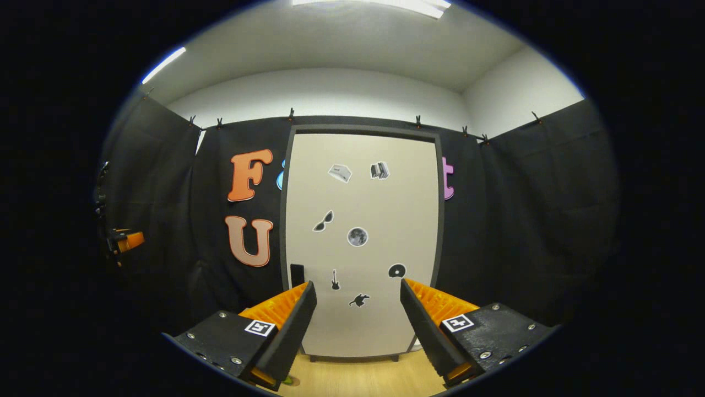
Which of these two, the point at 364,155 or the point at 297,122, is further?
the point at 297,122

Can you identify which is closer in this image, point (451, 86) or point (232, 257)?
point (232, 257)

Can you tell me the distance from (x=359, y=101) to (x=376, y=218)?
143.4 cm

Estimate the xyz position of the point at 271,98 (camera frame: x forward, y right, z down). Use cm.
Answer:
(119.4, -75.1, -107.0)

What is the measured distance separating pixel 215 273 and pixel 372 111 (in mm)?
1782

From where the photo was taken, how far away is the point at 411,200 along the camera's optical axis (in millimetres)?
317

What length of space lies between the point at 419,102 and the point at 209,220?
2031 mm

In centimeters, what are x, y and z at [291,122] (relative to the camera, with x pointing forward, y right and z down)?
(84.5, -35.0, -51.1)

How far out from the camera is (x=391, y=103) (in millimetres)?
1337

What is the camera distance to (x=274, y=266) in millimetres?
771

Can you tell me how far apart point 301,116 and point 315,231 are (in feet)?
2.816

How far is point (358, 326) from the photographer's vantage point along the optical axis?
0.294 metres

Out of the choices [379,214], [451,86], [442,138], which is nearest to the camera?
[379,214]

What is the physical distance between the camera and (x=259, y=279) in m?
0.762

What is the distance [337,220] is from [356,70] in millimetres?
1876

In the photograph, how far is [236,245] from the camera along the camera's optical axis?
75.1 centimetres

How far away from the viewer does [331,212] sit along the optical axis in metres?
0.309

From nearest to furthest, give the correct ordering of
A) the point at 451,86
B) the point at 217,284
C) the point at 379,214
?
1. the point at 379,214
2. the point at 217,284
3. the point at 451,86

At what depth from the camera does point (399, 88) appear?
4.467 ft

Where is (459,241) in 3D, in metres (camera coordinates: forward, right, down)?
(0.889, 0.634, 0.261)

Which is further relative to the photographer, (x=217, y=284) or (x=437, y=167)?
(x=217, y=284)

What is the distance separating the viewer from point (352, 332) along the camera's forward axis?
0.293 m

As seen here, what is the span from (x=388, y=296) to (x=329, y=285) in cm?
12.3
